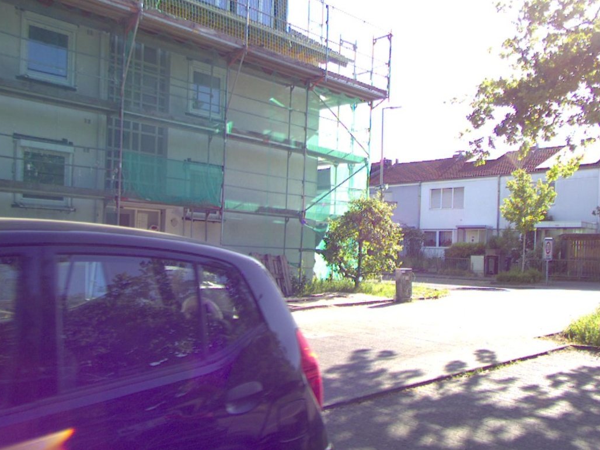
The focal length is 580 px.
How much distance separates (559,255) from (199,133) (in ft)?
69.9

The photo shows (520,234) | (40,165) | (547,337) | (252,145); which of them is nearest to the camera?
(547,337)

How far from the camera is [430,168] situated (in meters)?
44.2

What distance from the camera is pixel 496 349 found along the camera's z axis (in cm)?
810

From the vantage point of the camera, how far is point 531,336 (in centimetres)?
935

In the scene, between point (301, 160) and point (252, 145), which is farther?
point (301, 160)

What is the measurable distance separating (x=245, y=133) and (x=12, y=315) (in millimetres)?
13755

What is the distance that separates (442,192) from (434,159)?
623 centimetres

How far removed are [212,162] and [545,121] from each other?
7887mm

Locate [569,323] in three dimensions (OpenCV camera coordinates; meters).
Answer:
(4.67, 1.66, 10.39)

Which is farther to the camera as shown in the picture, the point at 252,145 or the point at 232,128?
the point at 252,145

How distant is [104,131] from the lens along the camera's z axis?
1399cm

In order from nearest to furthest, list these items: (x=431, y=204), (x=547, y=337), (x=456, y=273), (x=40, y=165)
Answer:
(x=547, y=337), (x=40, y=165), (x=456, y=273), (x=431, y=204)

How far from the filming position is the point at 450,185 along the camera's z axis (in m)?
41.2

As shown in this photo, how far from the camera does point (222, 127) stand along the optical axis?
15.4 m

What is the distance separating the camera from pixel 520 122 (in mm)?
12498

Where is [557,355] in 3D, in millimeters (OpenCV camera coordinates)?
(3528, 1737, 8191)

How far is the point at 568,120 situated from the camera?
12.7m

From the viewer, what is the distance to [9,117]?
40.8ft

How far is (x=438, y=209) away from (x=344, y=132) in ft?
79.8

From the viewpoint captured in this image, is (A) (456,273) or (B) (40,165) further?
(A) (456,273)

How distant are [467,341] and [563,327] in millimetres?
2778

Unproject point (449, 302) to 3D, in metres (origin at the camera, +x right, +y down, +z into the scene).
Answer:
(3.52, 1.78, 13.95)
